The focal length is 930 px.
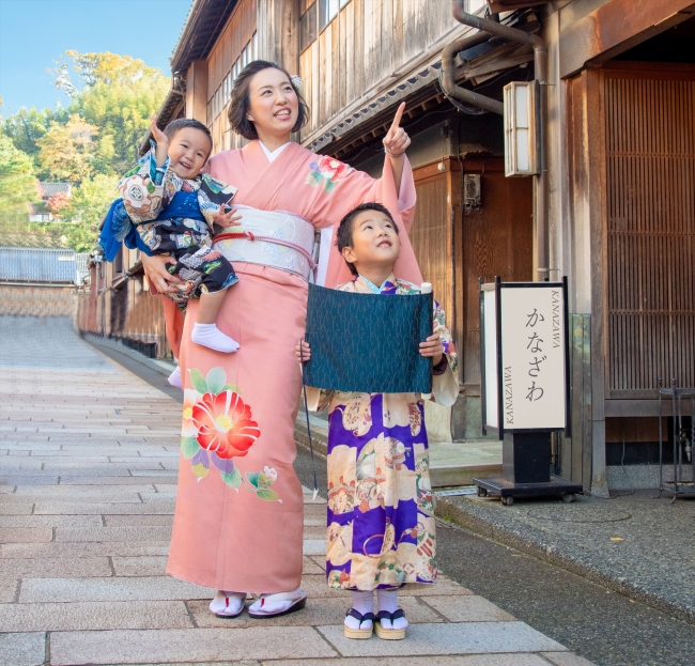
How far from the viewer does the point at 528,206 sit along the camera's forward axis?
10016 mm

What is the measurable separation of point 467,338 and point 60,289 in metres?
61.2

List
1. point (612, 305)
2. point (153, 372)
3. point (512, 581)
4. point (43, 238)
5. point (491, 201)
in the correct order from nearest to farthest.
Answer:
1. point (512, 581)
2. point (612, 305)
3. point (491, 201)
4. point (153, 372)
5. point (43, 238)

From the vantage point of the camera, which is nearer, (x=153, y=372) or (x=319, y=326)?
(x=319, y=326)

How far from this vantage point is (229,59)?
19.7 meters

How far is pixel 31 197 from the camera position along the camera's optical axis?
2864 inches

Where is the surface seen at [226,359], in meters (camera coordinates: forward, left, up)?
(3.96, 0.52, -0.11)

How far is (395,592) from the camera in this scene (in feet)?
12.1

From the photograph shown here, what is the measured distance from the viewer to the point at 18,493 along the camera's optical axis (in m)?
6.89

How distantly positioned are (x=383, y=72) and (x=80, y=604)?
8.51 m

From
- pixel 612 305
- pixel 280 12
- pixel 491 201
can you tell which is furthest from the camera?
pixel 280 12

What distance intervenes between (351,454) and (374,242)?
86 centimetres

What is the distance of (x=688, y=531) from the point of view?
18.2ft

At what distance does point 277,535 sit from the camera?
3807 millimetres

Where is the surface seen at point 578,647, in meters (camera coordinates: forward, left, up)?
(3.71, -0.93, -1.26)

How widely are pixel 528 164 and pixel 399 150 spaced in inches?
141

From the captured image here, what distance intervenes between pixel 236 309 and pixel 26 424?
27.9 feet

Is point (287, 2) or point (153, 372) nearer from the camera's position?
point (287, 2)

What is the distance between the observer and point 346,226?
12.7 feet

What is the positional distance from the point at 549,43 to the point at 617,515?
3654mm

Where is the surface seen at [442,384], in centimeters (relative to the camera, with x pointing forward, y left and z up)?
(385, -39, -21)

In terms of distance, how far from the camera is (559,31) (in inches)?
278
